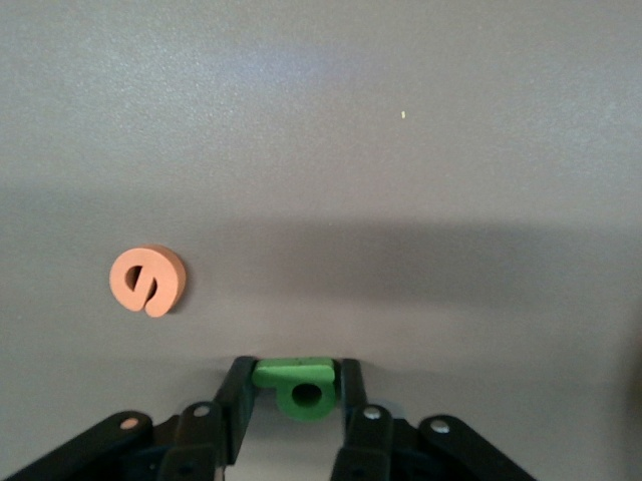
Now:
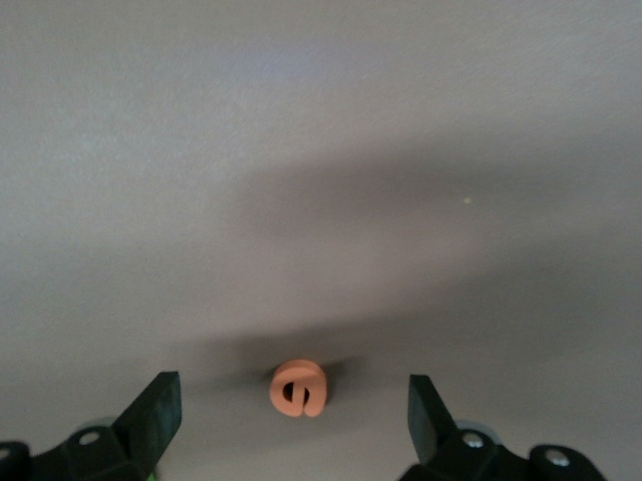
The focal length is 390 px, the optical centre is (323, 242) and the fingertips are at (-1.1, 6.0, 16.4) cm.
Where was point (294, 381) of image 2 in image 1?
[144, 266]
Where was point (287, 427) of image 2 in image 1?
[119, 321]
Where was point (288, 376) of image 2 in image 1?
[138, 257]
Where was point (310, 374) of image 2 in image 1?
[165, 263]
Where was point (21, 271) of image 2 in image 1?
out of view
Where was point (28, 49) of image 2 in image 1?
out of view
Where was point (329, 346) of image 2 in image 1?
[202, 241]
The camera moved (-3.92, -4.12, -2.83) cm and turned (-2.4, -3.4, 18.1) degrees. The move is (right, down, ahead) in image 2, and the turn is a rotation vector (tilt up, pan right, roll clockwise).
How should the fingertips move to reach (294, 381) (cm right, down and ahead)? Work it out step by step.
Same point in image 1: (144, 266)
Lens distortion: small
Corrected for the turn = (144, 266) rotated by (2.4, 3.4, -18.1) degrees = (185, 299)
Parallax in x = 185 - 294 = -109 px
Pixels from centre = 185 - 323 = -138 px
Depth = (focal length × move right - pixels from centre × move ahead) / parallax = (390 × (-3.92) - (-138) × (-2.83)) / (-109) = (-1528.8 - 390.54) / (-109) = -1919.34 / (-109) = 17.6 cm
Right of the camera = (x - centre x) × depth / focal length = (294 - 323) × 17.6 / 390 = -1.3 cm
Down from the camera = (y - centre y) × depth / focal length = (381 - 242) × 17.6 / 390 = 6.3 cm
From the fingertips = (right, down, depth) - fingertips = (-1.3, 6.3, 17.6) - (-1.1, 6.0, 16.4) = (-0.2, 0.3, 1.2) cm
Between the fingers? maybe
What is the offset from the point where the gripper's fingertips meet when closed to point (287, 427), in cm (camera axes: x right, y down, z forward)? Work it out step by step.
Same point in image 1: (119, 321)
Lens distortion: small
Corrected for the turn = (119, 321) rotated by (2.4, 3.4, -18.1) degrees = (180, 356)
Parallax in x = 180 - 287 = -107 px
Pixels from centre = 180 - 323 = -143 px
Depth = (focal length × move right - pixels from centre × move ahead) / parallax = (390 × (-3.92) - (-143) × (-2.83)) / (-107) = (-1528.8 - 404.69) / (-107) = -1933.49 / (-107) = 18.1 cm
Right of the camera = (x - centre x) × depth / focal length = (287 - 323) × 18.1 / 390 = -1.7 cm
Down from the camera = (y - centre y) × depth / focal length = (427 - 242) × 18.1 / 390 = 8.6 cm
From the fingertips = (right, down, depth) - fingertips = (-1.7, 8.6, 18.1) - (-1.1, 6.0, 16.4) = (-0.6, 2.6, 1.7) cm
Between the fingers? no
